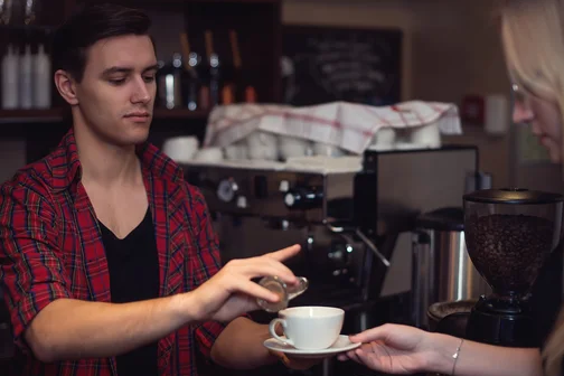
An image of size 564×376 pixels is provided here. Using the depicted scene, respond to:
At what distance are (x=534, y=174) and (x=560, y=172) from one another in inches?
6.2

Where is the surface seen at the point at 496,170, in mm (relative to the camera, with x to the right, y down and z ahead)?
(1149, -93, 4805)

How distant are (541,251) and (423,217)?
2.34 feet

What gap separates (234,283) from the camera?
4.92 ft

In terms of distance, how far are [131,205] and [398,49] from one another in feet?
11.0

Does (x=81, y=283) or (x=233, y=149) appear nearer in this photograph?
(x=81, y=283)

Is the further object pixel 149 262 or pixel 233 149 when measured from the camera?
pixel 233 149

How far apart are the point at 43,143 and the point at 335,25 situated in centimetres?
199

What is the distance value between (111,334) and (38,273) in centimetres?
24

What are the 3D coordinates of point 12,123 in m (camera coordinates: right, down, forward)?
(-1.04, -0.25, 3.42)

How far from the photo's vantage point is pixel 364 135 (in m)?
2.76

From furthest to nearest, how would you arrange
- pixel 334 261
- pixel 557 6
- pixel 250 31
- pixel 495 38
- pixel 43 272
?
1. pixel 495 38
2. pixel 250 31
3. pixel 334 261
4. pixel 43 272
5. pixel 557 6

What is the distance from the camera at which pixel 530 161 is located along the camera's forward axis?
15.7 feet

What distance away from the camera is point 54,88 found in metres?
3.19

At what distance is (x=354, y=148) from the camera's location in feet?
9.04

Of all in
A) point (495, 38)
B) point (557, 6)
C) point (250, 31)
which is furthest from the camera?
point (495, 38)

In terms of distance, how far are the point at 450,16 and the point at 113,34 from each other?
3.37 metres

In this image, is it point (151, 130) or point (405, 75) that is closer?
point (151, 130)

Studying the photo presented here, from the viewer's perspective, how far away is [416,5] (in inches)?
204

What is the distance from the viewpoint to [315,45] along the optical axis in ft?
15.4

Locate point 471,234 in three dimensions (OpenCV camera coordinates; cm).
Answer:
(38, 9, 180)

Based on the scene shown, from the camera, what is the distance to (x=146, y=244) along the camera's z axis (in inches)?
79.8

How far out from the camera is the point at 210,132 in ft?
10.6
